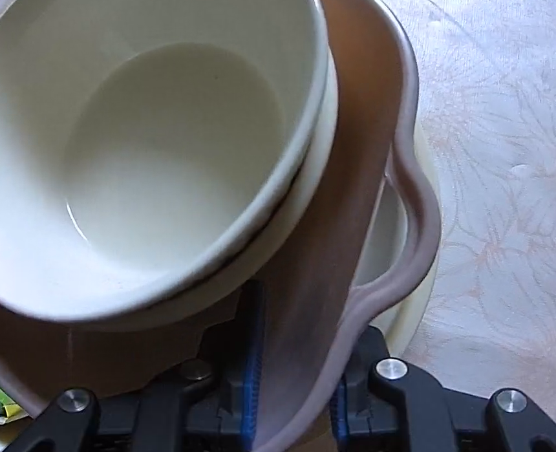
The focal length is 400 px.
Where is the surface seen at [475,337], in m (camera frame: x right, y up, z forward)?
(0.080, -0.047, 0.143)

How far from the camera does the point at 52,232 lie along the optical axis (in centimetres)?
11.1

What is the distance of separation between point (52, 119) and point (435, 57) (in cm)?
17.6

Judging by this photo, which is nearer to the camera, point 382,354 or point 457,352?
point 382,354

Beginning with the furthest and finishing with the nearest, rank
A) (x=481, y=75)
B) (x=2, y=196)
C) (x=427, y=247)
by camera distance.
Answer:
1. (x=481, y=75)
2. (x=2, y=196)
3. (x=427, y=247)

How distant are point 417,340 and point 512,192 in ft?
0.253

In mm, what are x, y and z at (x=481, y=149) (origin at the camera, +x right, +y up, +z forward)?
(93, 34, 161)

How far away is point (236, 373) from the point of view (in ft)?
0.266

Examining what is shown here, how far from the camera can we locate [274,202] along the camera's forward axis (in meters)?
0.073

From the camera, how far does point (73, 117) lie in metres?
0.126

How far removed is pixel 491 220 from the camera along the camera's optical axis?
0.502ft

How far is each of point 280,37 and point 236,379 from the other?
0.088m

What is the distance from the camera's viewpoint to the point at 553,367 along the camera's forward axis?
0.132 m

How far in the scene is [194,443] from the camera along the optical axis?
0.225ft

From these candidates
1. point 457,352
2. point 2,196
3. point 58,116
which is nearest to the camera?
point 2,196

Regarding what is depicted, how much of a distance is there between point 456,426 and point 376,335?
0.106ft

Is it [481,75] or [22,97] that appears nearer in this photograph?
[22,97]

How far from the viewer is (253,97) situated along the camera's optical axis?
4.57 inches

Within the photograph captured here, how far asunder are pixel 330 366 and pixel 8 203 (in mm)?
101

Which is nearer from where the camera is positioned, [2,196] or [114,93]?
[2,196]

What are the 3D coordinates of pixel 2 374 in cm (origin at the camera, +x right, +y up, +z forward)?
(-7.9, -4.4, 8.8)

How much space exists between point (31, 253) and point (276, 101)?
0.279 ft

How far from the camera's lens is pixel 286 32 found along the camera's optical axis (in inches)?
3.83
